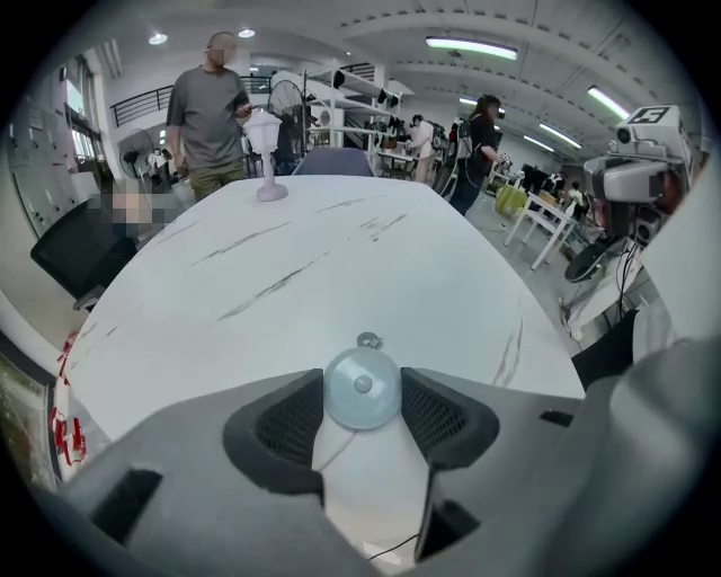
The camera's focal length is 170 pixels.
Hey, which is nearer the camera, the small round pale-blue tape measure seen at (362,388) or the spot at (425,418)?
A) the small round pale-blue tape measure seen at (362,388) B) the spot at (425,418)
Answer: B
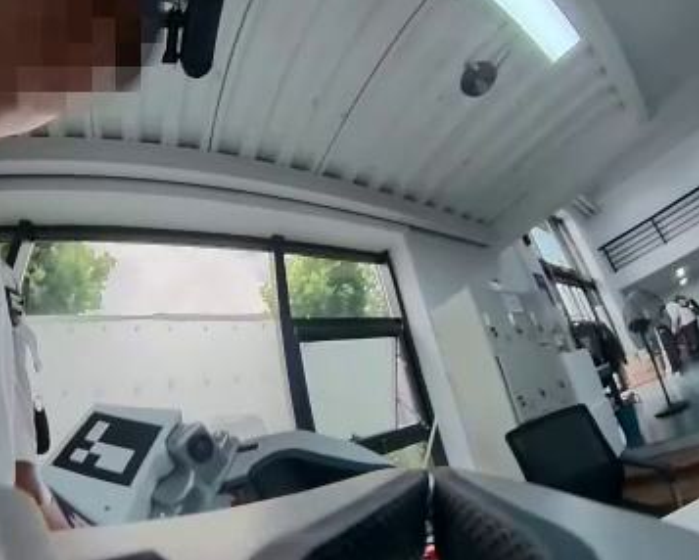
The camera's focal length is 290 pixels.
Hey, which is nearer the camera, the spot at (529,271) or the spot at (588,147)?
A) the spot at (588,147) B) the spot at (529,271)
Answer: A
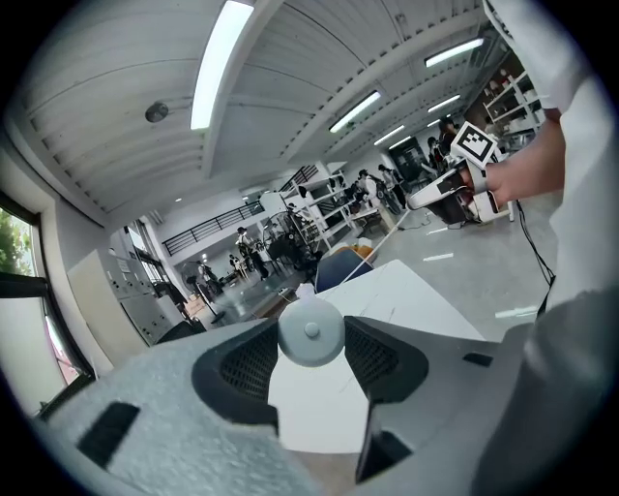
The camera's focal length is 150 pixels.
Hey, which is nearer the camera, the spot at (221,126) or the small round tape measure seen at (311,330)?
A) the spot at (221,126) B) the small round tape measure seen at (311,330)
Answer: B
